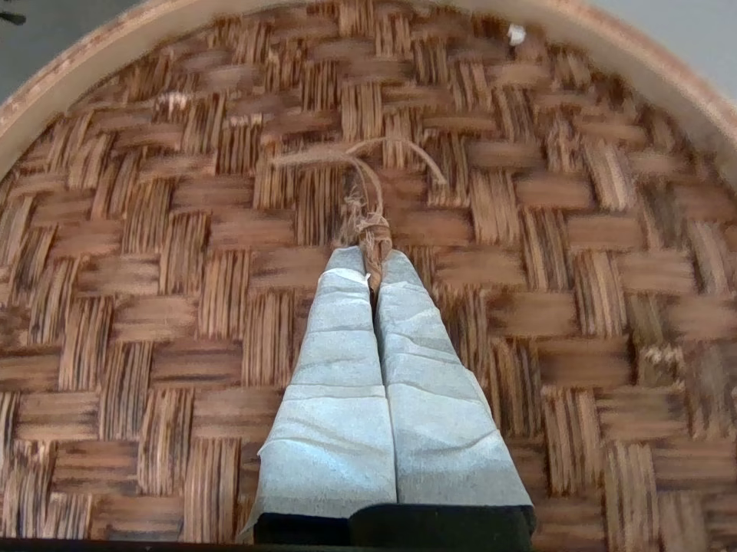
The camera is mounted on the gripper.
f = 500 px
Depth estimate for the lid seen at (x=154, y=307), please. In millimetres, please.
134
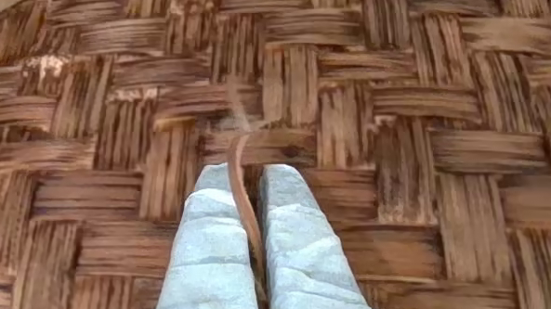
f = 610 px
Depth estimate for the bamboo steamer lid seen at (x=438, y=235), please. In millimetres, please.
127
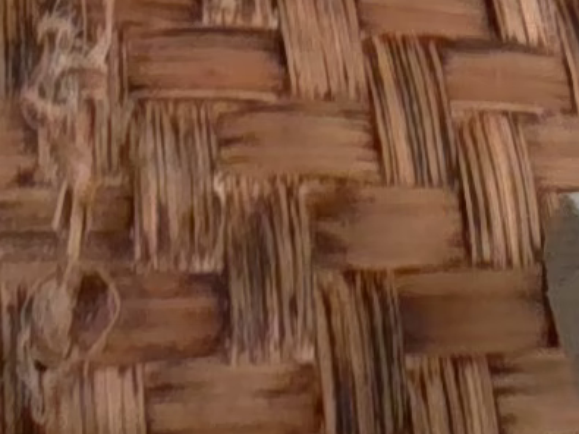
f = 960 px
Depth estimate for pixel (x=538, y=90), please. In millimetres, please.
159
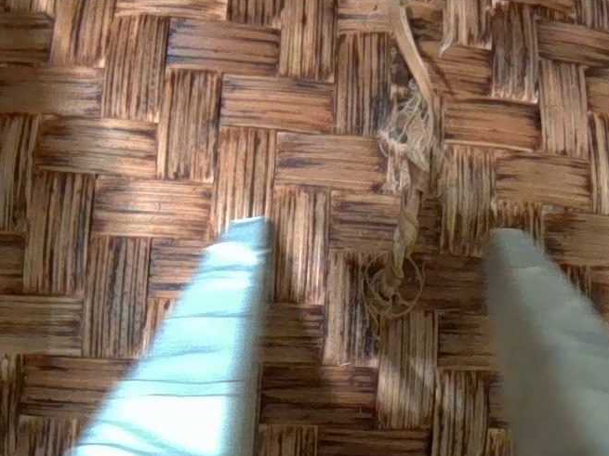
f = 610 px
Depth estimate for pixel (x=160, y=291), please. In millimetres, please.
132
